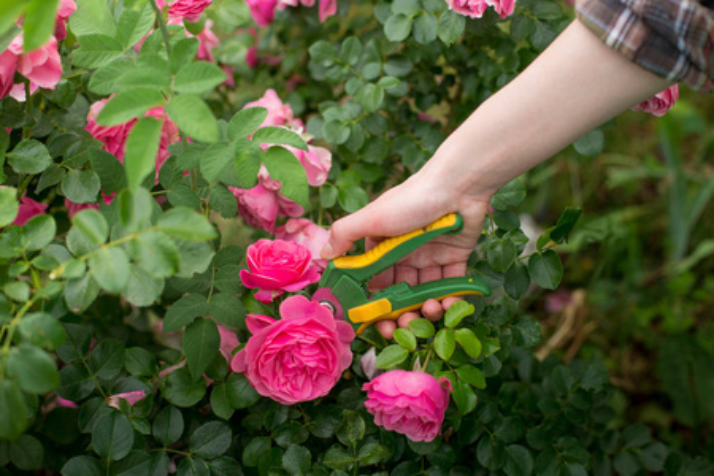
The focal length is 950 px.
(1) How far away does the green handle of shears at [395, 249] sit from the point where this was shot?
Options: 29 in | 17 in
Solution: 29 in
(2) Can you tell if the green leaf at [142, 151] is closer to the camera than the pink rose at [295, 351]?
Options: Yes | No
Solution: Yes
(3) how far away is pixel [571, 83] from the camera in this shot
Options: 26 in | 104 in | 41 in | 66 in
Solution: 26 in
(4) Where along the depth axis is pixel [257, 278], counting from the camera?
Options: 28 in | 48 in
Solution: 28 in
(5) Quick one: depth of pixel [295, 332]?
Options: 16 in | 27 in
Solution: 27 in
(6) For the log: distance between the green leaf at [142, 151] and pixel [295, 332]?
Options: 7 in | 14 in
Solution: 7 in
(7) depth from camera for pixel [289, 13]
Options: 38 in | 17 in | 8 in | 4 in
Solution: 38 in
